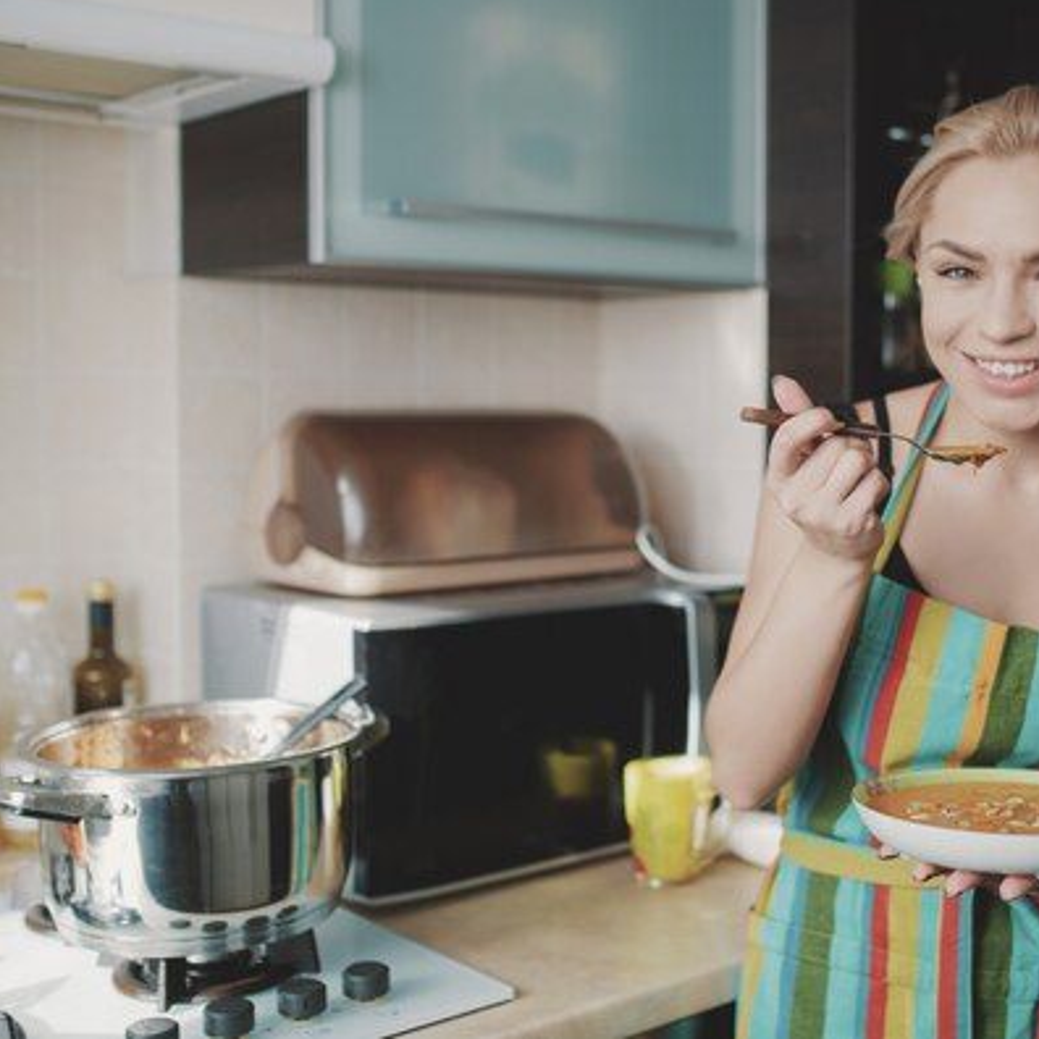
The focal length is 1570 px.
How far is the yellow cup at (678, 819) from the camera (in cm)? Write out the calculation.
Edge pixels: (672, 755), (672, 884)
True size across the view ≈ 13.9 cm
Size in the image = 884 - 755 = 129 px
Distance from the camera = focal length * true size / size in the image = 1570 * 13.9 / 129 = 169.2 cm
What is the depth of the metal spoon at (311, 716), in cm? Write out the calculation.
Edge pixels: (265, 756), (365, 679)
True size across the view ≈ 11.6 cm
Size in the image = sqrt((365 - 265)^2 + (756 - 679)^2) = 126 px
Distance from the camera = focal length * true size / size in the image = 1570 * 11.6 / 126 = 144.5 cm
